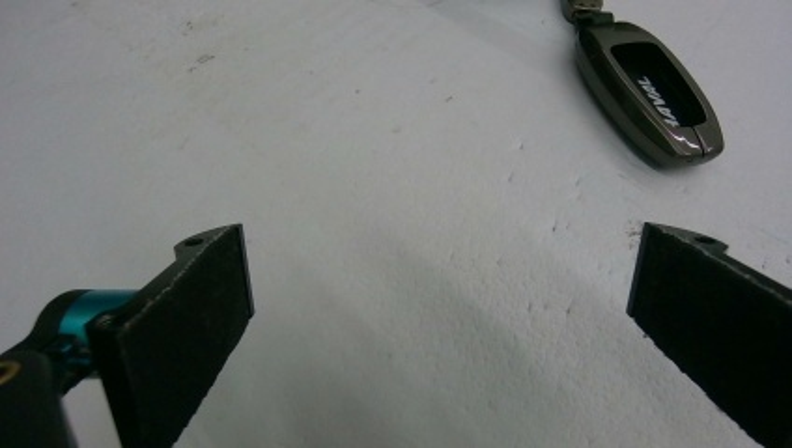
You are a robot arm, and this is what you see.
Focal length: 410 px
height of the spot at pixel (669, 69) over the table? 16 millimetres
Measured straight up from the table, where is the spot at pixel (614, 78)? 16 millimetres
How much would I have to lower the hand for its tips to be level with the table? 35 millimetres
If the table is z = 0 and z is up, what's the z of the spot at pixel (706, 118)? 17 millimetres
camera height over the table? 134 millimetres
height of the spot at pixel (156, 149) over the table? 0 millimetres
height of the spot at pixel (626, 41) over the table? 19 millimetres
